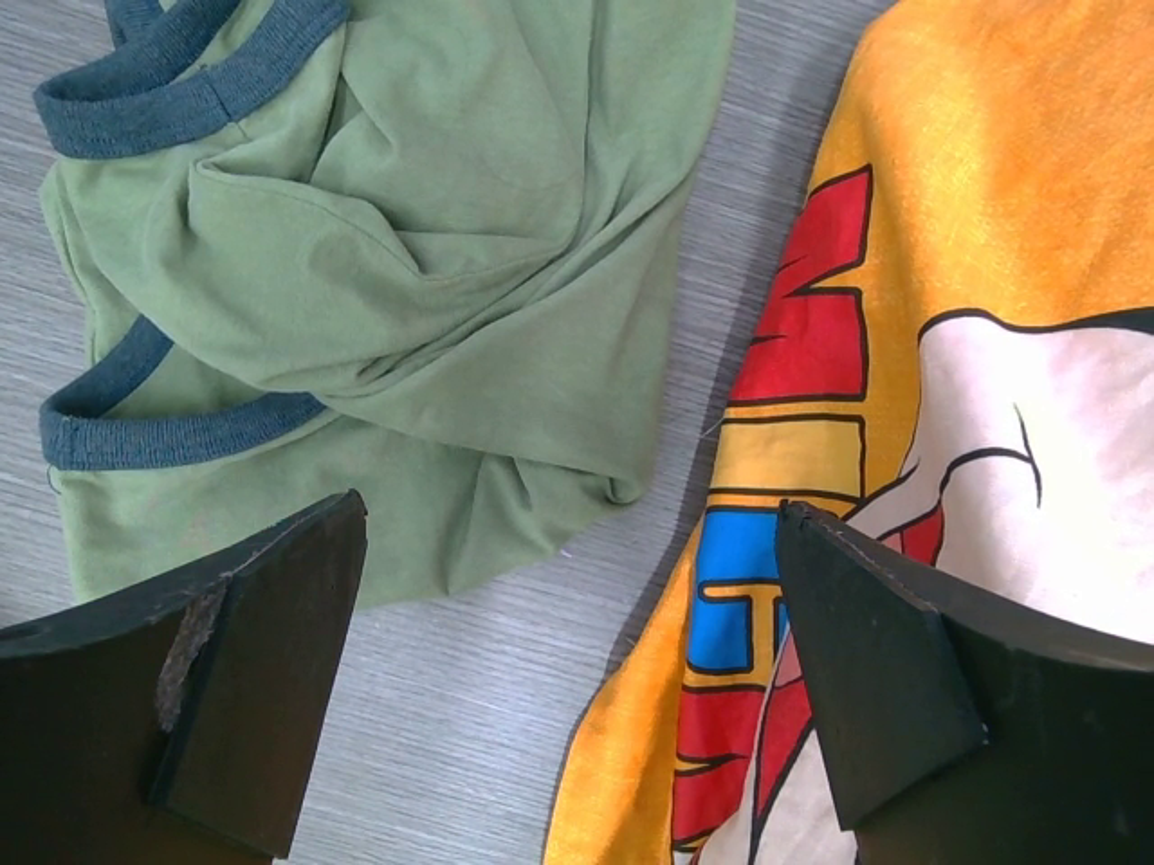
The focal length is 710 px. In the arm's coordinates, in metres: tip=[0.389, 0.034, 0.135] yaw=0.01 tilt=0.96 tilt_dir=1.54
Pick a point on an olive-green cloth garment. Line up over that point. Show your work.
Olive-green cloth garment: pixel (366, 235)
Going straight down, the gripper lands at: (553, 505)
Offset right in the picture ≈ -0.058 m
Offset up in the picture ≈ 0.081 m
Picture right, in the arm's axes = (cos(yaw), sin(yaw)) = (cos(0.01), sin(0.01)) = (1.000, 0.010)
Picture up, in the arm's axes = (-sin(yaw), cos(yaw)) = (-0.010, 1.000)
Move = offset right × picture right + offset up × picture up = -0.058 × (1.000, 0.010) + 0.081 × (-0.010, 1.000) = (-0.059, 0.080) m
Target = tip + move = (0.389, 0.034) + (-0.059, 0.080) = (0.330, 0.114) m
Length of the move = √((-0.059)² + 0.080²) = 0.099 m
Lined up already (within 0.02 m)? 0.099 ≥ 0.02, so no
